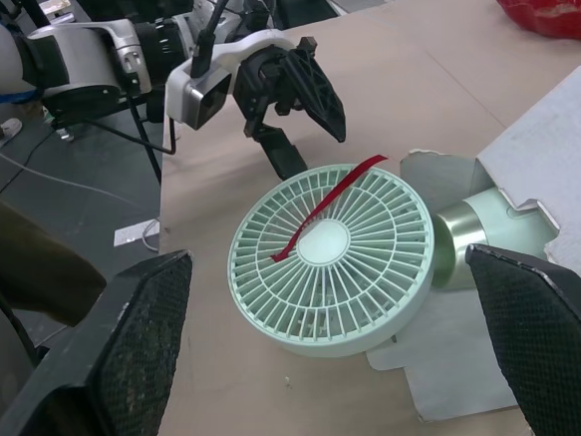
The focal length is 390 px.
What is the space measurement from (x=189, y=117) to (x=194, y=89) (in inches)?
0.95

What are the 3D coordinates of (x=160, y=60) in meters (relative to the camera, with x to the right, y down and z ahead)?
(-0.114, -0.138, 0.347)

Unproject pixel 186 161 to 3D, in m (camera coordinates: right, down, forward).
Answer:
(-0.125, -0.068, 0.477)

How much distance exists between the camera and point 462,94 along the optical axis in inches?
18.20

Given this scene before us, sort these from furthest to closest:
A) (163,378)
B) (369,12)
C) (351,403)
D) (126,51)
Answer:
(369,12)
(126,51)
(351,403)
(163,378)

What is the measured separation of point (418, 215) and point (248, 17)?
21.9 centimetres

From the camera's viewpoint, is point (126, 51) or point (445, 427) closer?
point (445, 427)

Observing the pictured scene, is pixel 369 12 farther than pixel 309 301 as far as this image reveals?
Yes

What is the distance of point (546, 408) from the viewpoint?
68mm

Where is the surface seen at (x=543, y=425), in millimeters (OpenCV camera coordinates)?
(46, 38, 69)

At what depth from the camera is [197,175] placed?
45.5 centimetres

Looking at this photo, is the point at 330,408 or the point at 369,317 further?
the point at 330,408

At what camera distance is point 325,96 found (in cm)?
28.5

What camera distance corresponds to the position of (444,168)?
308mm

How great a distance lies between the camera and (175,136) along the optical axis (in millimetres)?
517

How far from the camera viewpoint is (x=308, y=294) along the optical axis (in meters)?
0.242

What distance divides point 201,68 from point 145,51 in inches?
3.39

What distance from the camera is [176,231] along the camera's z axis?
1.316ft

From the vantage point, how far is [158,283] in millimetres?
79

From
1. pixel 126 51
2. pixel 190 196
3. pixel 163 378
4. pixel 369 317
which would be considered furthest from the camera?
pixel 190 196

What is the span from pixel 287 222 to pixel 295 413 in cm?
12.9

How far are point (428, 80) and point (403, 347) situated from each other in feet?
1.180

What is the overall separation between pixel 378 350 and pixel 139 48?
30.8cm
